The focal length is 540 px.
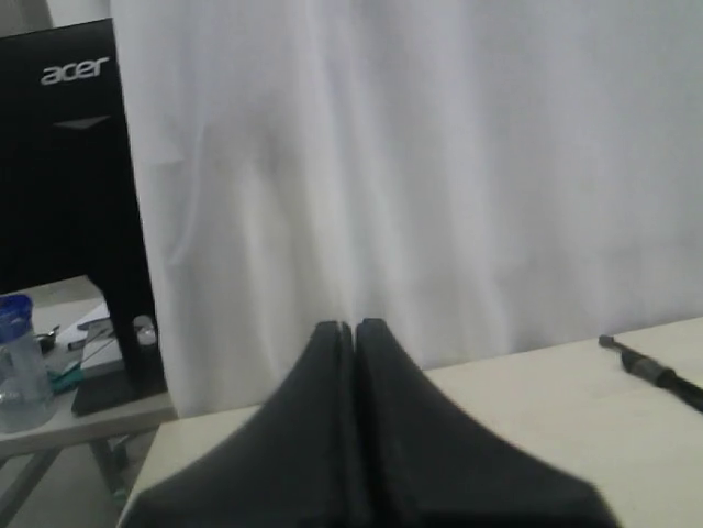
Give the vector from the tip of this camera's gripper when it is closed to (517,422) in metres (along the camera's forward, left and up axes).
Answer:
(0.453, -0.176, -0.161)

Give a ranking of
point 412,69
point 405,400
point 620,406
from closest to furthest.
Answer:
point 405,400 < point 620,406 < point 412,69

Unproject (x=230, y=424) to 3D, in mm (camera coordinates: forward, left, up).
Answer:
(664, 146, -225)

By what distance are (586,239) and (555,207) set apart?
0.062m

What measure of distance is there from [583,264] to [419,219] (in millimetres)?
231

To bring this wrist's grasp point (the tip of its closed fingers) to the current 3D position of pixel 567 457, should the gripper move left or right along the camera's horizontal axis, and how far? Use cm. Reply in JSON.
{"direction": "right", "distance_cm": 20.1}

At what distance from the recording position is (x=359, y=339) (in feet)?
0.347

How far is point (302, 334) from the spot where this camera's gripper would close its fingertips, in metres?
0.575

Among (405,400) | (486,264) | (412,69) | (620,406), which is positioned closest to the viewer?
(405,400)

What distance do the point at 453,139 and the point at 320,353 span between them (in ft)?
1.931

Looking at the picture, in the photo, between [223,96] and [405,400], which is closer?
[405,400]

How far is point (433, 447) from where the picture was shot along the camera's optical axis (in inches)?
2.68

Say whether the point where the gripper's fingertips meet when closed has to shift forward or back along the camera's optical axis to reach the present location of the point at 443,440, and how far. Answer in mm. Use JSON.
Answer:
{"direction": "back", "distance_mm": 50}

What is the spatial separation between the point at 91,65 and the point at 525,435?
67.9 centimetres

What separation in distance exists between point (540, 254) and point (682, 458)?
284 millimetres

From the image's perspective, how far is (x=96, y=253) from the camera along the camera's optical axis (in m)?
0.758

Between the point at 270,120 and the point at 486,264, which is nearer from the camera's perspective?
the point at 270,120

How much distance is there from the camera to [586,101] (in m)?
0.664

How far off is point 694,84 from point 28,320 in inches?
37.09

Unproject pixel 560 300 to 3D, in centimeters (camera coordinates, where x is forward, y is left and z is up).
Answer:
(71.9, -27.9, -8.1)

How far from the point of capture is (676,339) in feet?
2.261

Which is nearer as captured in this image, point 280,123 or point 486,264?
point 280,123

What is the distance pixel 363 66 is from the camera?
624mm

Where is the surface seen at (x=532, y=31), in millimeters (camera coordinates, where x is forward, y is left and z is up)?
(638, -214, 243)

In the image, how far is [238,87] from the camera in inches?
23.66

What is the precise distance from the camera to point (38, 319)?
128.3 cm

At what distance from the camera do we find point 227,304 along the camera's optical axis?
668mm
